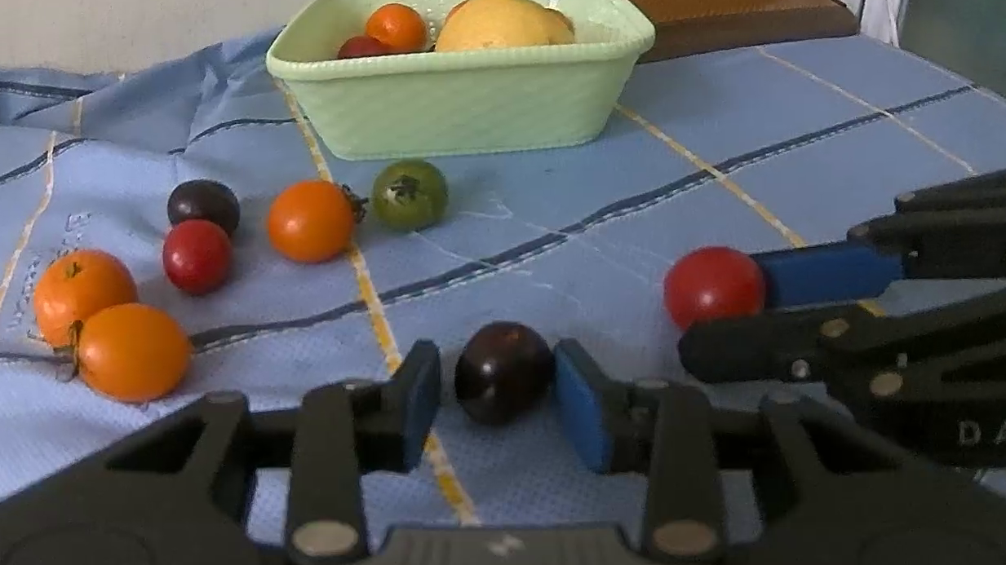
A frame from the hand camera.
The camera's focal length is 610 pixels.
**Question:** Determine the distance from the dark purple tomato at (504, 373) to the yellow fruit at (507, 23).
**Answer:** 15.9 centimeters

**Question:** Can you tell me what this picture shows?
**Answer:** Black robotic grippers reach toward small round tomatoes and other fruit in several colours on a blue cloth with yellow and dark lines, with a pale green basket of produce behind them.

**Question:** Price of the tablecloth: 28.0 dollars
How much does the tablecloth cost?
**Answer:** The tablecloth costs 28.0 dollars.

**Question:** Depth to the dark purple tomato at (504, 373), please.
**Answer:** 14.2 centimeters

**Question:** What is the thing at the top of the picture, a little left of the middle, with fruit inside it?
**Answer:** A pale green basket

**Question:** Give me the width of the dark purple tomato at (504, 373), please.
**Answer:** 2.7 centimeters

